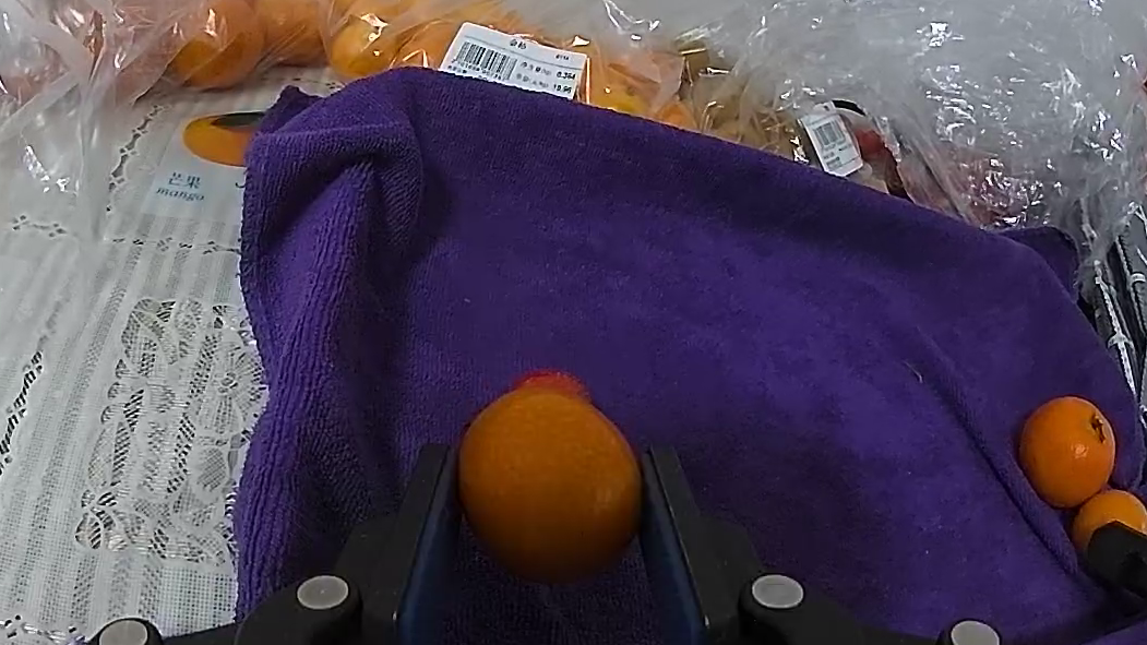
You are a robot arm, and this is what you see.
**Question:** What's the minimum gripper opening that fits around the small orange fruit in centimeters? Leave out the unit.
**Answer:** 3.0

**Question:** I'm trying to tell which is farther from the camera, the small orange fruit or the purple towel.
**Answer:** purple towel

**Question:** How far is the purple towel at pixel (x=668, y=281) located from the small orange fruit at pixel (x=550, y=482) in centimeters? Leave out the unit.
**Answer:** 13.8

